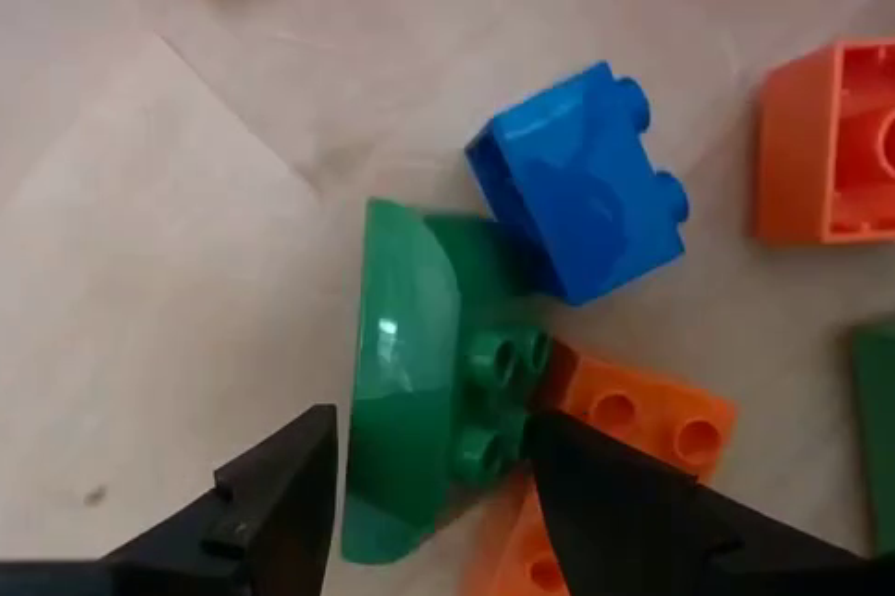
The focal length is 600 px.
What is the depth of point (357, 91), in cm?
11.5
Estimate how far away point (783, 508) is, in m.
0.129
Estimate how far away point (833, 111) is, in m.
0.096
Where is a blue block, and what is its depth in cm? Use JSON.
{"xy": [579, 176], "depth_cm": 8.7}
